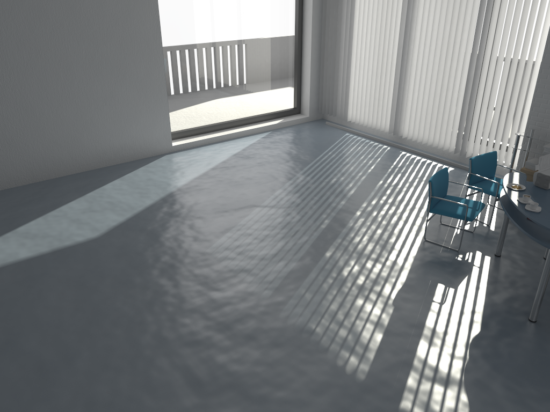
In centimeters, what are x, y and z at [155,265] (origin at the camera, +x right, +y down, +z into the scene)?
(-121, 61, 483)

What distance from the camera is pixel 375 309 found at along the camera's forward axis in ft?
13.8

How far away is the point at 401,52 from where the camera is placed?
25.4 feet

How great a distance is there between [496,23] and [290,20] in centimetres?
376

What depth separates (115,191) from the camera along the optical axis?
6484 millimetres

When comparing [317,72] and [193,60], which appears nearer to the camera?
[193,60]

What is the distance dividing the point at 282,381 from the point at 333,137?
19.2 feet

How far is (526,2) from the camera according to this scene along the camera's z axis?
19.6 ft

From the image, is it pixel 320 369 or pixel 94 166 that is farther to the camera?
pixel 94 166

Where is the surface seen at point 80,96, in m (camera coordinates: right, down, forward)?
(-2.75, -1.55, 6.75)

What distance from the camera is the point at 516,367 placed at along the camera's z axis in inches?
140

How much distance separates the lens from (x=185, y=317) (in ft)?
13.5

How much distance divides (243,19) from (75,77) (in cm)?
312

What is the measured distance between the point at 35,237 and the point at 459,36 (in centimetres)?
623

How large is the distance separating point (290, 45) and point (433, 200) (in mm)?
5156

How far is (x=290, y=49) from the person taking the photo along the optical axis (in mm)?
9080

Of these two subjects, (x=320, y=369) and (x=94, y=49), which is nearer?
(x=320, y=369)

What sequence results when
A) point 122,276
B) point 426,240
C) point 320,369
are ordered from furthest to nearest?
point 426,240
point 122,276
point 320,369

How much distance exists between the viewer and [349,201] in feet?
20.3

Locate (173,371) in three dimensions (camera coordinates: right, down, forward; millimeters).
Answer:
(-753, 1232, 3541)

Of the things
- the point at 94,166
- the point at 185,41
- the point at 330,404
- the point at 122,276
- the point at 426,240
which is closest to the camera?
the point at 330,404

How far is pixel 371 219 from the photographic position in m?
5.73

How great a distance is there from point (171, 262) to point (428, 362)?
8.66ft
